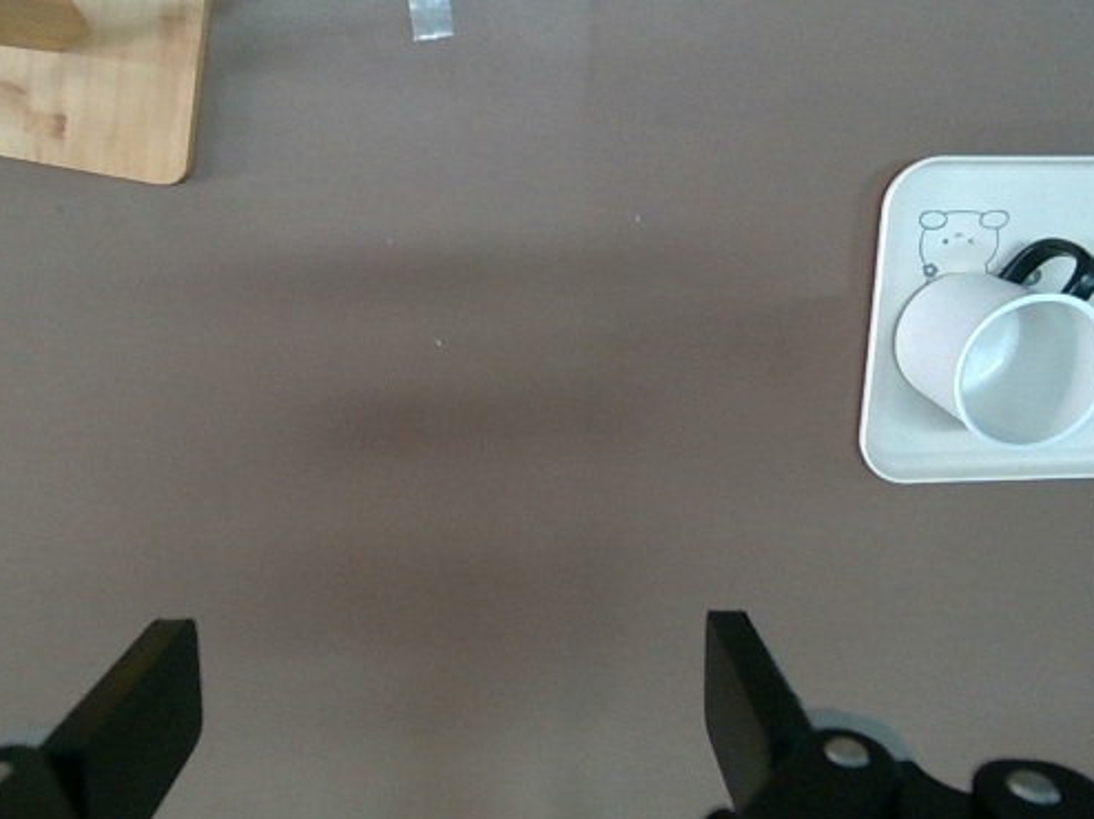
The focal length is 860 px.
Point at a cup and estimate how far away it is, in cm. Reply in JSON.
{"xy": [1015, 357], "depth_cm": 56.8}
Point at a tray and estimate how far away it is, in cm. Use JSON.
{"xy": [960, 213], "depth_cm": 54.5}
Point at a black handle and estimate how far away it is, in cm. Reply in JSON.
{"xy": [1019, 268], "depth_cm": 54.0}
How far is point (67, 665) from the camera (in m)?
0.580
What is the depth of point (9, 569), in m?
0.561
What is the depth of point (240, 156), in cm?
51.0
